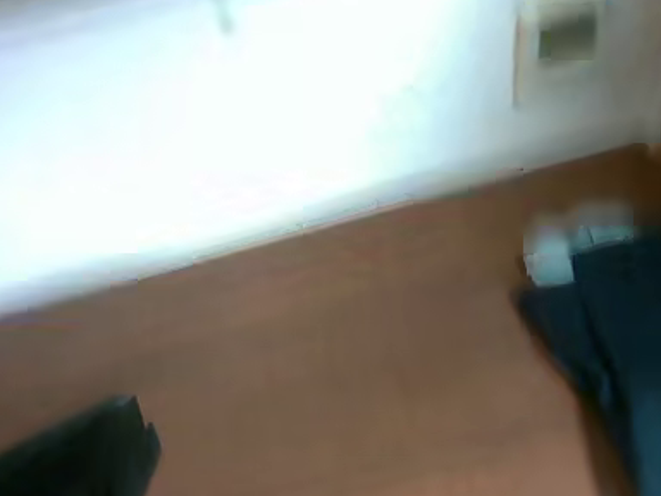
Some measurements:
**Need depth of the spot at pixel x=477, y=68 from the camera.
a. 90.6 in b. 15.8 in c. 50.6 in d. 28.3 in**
d.

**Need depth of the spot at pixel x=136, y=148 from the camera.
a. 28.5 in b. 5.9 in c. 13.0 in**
a.

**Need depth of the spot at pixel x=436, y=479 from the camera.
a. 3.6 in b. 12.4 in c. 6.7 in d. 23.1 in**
d.

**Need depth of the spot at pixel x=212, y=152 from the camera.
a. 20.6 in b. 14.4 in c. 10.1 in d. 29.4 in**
d.

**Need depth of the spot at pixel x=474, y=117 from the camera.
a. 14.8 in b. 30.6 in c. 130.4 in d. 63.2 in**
b.

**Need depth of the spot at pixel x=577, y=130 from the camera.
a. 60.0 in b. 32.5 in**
b.

